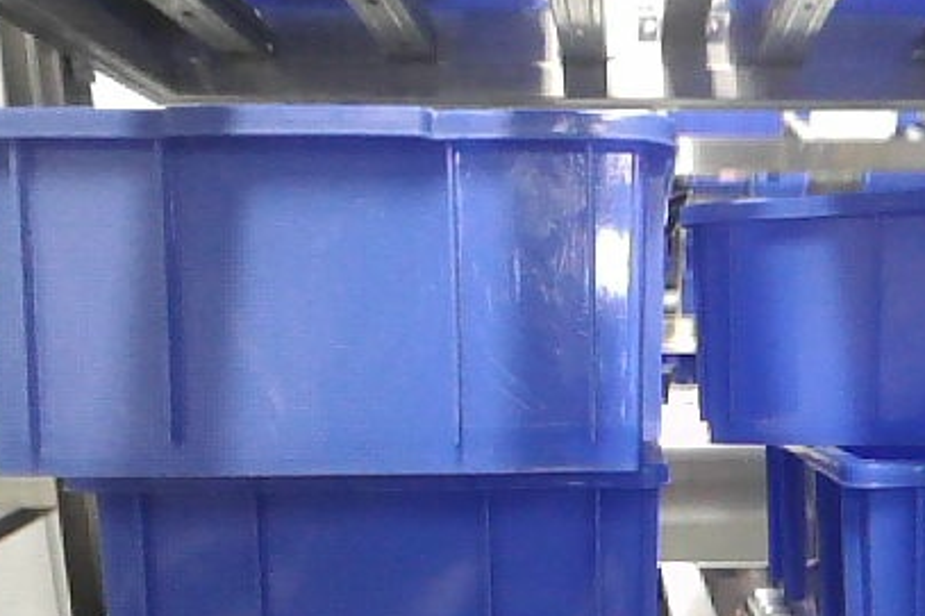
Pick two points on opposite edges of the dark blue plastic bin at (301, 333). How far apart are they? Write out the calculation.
True size ≈ 17.8 cm
Opposite edges: (301, 107), (301, 473)
Apparent size = 473 - 107 = 366 px
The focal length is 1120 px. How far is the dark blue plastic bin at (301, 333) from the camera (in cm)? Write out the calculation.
Distance from the camera = focal length * true size / apparent size = 1120 * 17.8 / 366 = 54.5 cm
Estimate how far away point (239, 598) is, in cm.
66.0
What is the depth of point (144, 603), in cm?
65.3
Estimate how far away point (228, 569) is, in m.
0.66
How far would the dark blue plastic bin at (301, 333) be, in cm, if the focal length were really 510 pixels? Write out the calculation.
Distance from the camera = focal length * true size / apparent size = 510 * 17.8 / 366 = 24.8 cm
